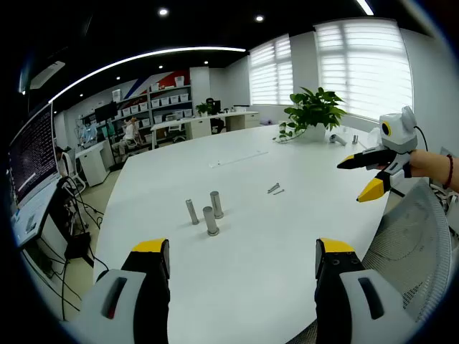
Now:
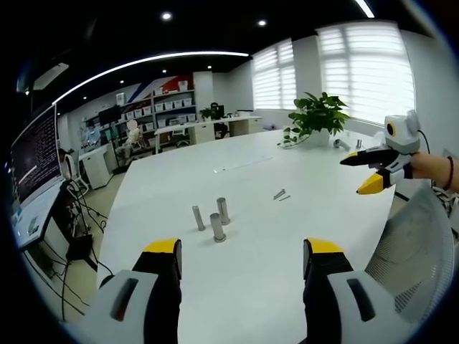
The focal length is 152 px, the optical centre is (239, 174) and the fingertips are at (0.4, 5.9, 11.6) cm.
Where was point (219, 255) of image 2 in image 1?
[213, 249]
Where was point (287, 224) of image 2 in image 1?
[281, 218]
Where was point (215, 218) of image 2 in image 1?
[208, 212]
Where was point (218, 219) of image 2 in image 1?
[211, 213]
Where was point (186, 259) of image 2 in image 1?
[178, 255]
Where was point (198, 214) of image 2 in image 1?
[192, 207]
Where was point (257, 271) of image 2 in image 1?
[250, 264]
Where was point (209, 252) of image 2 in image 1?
[202, 246]
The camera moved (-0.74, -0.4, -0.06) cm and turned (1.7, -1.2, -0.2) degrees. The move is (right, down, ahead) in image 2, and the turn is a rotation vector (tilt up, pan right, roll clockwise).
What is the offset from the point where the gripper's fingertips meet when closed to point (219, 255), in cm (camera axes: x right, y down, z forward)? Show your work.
Same point in image 1: (213, 249)
Lens distortion: too large to triangulate
Depth ≈ 26.1 cm
Right of the camera ≈ -3.9 cm
Down from the camera ≈ 15.5 cm
From the fingertips = (right, down, depth) − fingertips = (-3.9, 15.5, 26.1) − (0.4, 5.9, 11.6) = (-4.3, 9.6, 14.5) cm
Between the fingers? no
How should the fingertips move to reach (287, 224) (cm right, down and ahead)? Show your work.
Same point in image 1: (281, 218)
Lens distortion: small
Corrected for the turn = (281, 218) rotated by (-1.7, 1.2, 0.2) degrees = (285, 223)
Shift in x = 285 − 287 = -2 px, too small to triangulate
Depth ≈ 32.5 cm
Right of the camera ≈ 10.9 cm
Down from the camera ≈ 11.5 cm
From the fingertips = (right, down, depth) − fingertips = (10.9, 11.5, 32.5) − (0.4, 5.9, 11.6) = (10.5, 5.6, 20.9) cm
Between the fingers? no
